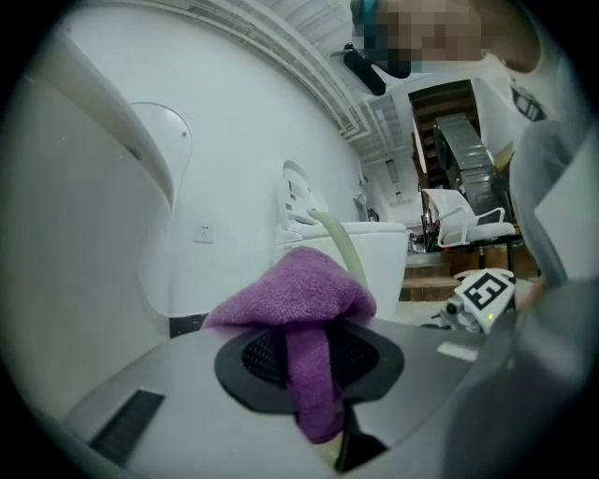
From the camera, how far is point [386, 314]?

45.1 centimeters

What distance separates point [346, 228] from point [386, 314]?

36.5 centimeters

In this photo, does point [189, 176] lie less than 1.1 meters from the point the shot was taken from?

yes

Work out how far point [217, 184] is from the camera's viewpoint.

62.1 centimeters

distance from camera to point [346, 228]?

47.9 centimeters

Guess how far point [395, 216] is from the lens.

495.2 centimeters

